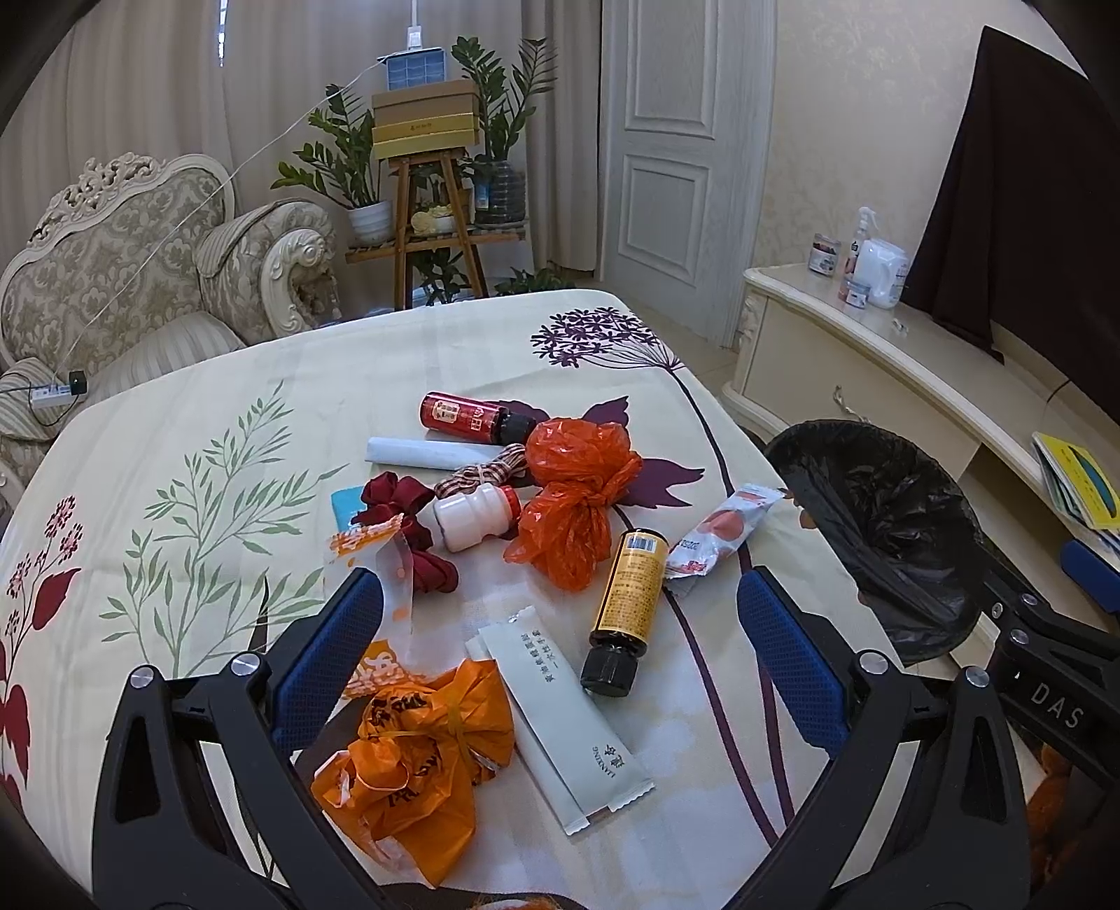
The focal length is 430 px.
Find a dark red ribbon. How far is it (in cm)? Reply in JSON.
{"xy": [390, 494], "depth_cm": 19.2}
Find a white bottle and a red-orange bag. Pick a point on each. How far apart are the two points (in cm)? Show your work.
White bottle: pixel (468, 516), depth ≈ 19.3 cm
Red-orange bag: pixel (585, 465), depth ≈ 19.3 cm
Difference in the image plane ≈ 5.8 cm
Depth difference = 19.3 - 19.3 = 0.0 cm
Total distance = √(difference in the image plane² + depth difference²) = √(5.8² + 0.0²) = 5.8 cm
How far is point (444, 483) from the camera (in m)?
0.22
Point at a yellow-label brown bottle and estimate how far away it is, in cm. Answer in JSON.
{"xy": [620, 633], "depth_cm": 15.1}
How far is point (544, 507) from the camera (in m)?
0.18
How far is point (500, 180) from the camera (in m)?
1.11
